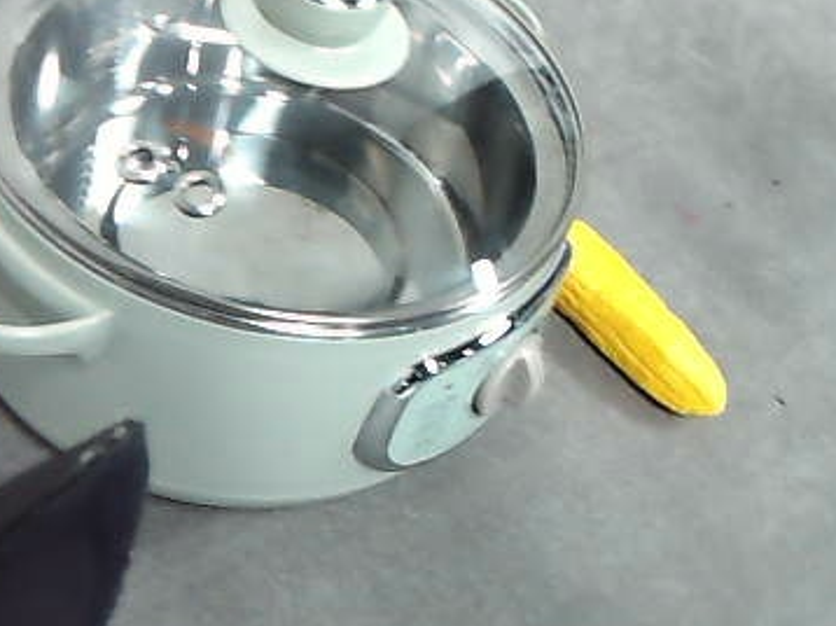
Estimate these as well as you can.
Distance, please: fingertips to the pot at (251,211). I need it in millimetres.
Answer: Close to 412 millimetres.
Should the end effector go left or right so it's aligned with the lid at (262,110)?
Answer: Pretty sure it's left.
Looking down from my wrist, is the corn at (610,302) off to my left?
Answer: Nope.
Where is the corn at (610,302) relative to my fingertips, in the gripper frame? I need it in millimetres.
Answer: You'd move 54 millimetres right, 148 millimetres down and 376 millimetres forward.
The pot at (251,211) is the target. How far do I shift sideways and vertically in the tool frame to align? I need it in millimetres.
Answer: In the tool frame, pointing the fingers straight at the pot at (251,211) calls for a shift of 125 millimetres left and 100 millimetres down.
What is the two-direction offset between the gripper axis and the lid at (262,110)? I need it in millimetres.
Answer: Aligning the claw with the lid at (262,110) in the gripper's own frame takes 118 millimetres left and 52 millimetres down.
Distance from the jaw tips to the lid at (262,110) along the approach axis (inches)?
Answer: 15.3 inches forward.
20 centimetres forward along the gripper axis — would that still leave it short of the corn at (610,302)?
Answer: Yep.
